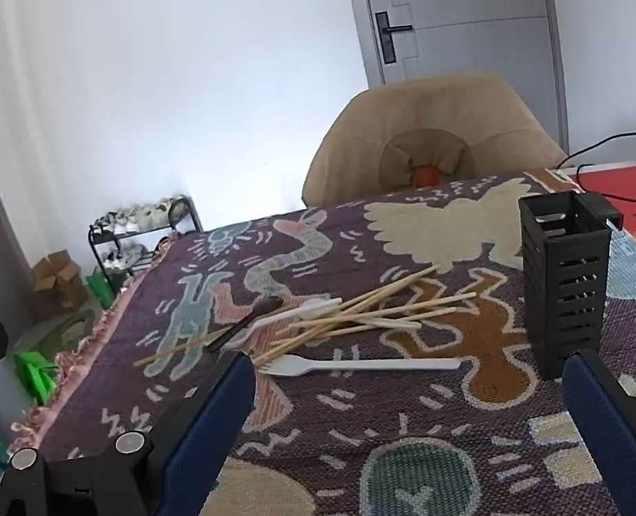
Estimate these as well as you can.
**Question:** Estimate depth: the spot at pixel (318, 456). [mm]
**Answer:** 282 millimetres

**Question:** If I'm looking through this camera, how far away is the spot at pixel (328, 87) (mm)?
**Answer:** 1770 millimetres

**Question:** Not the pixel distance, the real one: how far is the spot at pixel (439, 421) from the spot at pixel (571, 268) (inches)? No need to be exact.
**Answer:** 6 inches

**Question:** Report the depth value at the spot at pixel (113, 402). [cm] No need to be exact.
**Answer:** 40 centimetres

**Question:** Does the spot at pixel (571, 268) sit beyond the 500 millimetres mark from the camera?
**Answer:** No

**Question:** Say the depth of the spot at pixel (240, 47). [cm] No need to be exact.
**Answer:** 174 centimetres

